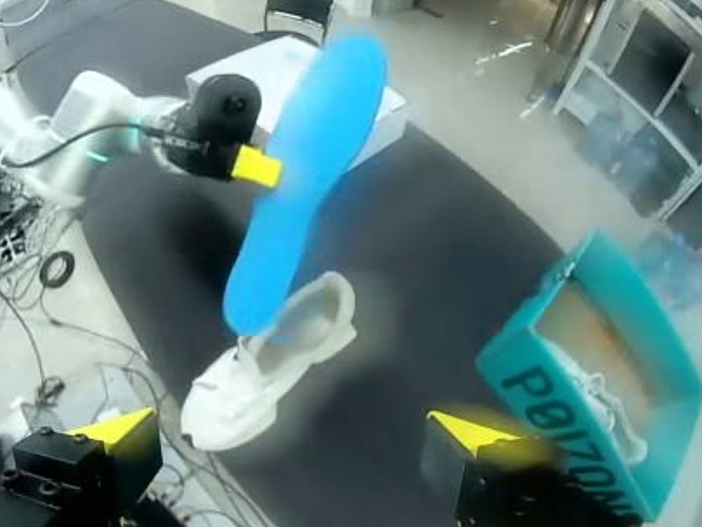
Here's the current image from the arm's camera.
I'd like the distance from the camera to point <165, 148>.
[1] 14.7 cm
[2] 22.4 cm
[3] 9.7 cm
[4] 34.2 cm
4
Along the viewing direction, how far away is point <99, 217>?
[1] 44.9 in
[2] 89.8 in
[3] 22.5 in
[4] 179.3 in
3
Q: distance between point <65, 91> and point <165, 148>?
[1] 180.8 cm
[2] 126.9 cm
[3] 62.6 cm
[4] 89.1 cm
4
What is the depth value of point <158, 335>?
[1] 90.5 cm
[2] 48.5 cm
2
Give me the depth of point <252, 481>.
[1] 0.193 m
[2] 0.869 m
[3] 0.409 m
3
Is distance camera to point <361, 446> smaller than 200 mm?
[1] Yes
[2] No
2
